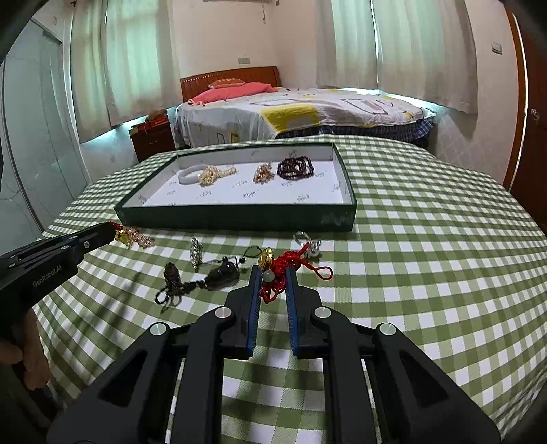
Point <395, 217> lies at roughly 23.0 centimeters from the camera.
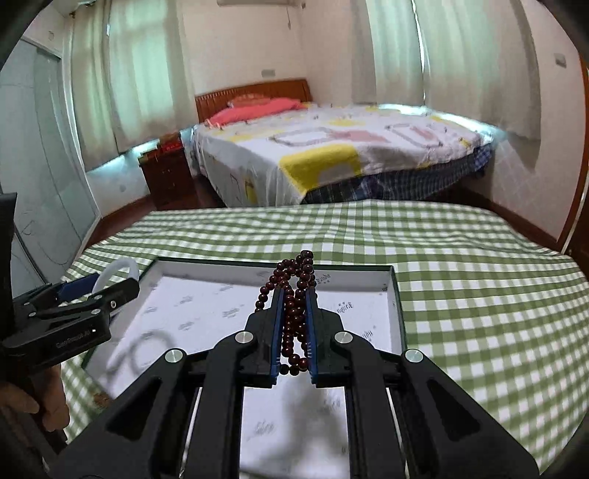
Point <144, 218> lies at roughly 57.5 centimeters from the camera.
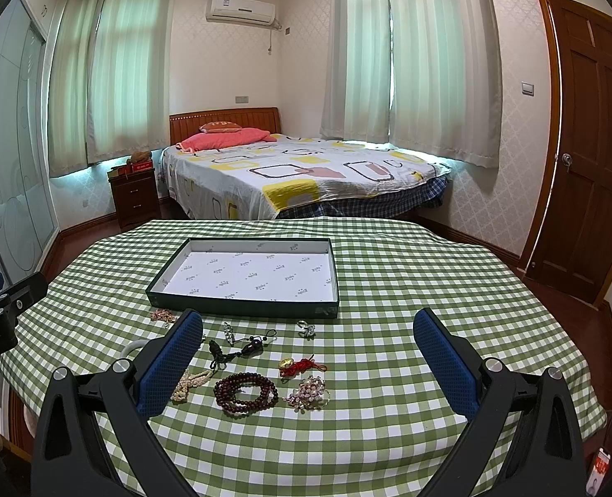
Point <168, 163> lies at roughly 190.9 centimeters from the camera.
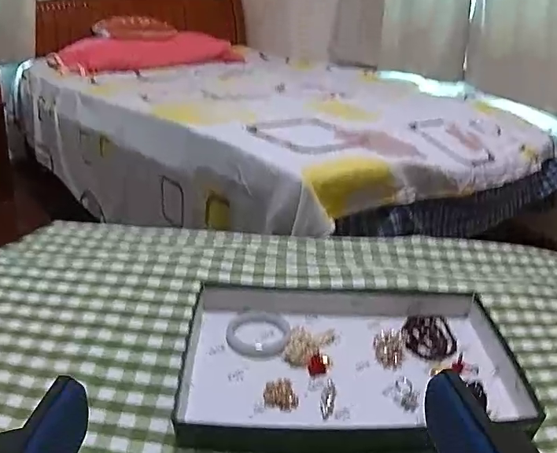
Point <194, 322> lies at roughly 48.0 centimeters from the camera.
